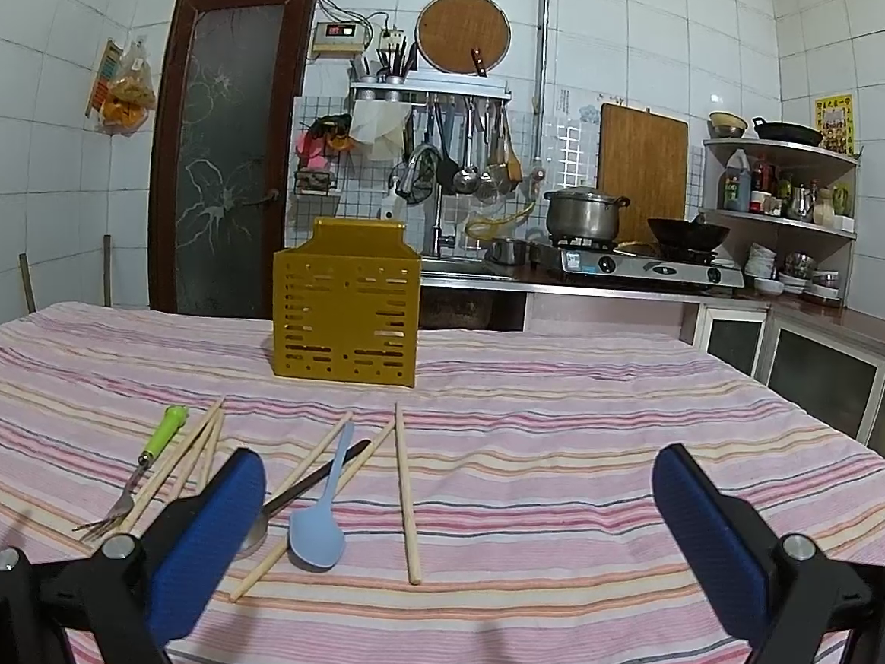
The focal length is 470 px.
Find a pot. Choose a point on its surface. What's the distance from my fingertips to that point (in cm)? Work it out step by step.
Where the fingertips would meet: pixel (460, 440), depth ≈ 12.9 cm
Pot: pixel (585, 215), depth ≈ 141.0 cm
Forward = object depth - fingertip depth = 141.0 - 12.9 = 128.1 cm
Right of the fingertips ≈ 40.0 cm
Down from the fingertips ≈ -33.5 cm
Distance = √(forward² + right² + down²) = √(128.1² + 40.0² + (-33.5)²) = 138.3 cm
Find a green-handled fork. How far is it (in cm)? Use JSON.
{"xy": [151, 459], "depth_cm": 27.0}
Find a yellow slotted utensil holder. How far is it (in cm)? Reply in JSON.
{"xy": [345, 310], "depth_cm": 45.9}
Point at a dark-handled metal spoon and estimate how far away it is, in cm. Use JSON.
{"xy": [310, 480], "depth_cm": 28.1}
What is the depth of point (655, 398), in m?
0.46
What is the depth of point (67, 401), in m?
0.32
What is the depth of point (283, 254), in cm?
44.4
